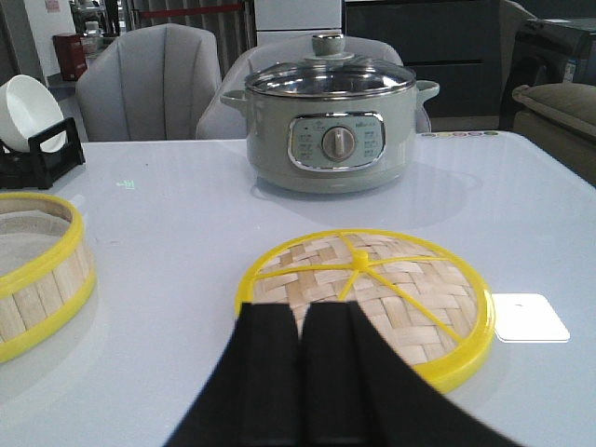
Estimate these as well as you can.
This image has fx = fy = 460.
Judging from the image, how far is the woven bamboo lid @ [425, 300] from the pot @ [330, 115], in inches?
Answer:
10.6
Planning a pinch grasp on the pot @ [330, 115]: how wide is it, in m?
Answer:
0.257
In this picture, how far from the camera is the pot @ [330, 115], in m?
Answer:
0.548
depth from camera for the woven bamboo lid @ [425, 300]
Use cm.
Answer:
36.3
